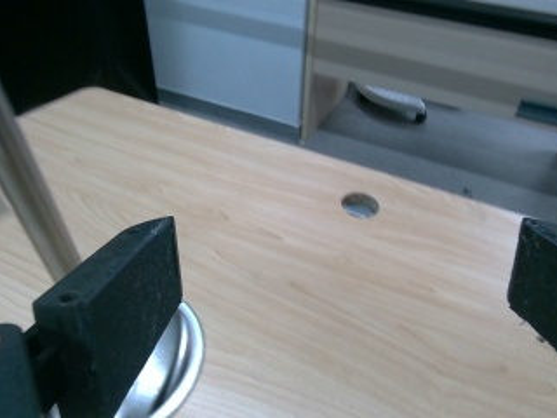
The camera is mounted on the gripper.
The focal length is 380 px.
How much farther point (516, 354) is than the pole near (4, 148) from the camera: 144 mm.
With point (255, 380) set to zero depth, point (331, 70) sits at 1176 mm.
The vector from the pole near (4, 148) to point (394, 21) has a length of 1356 mm.
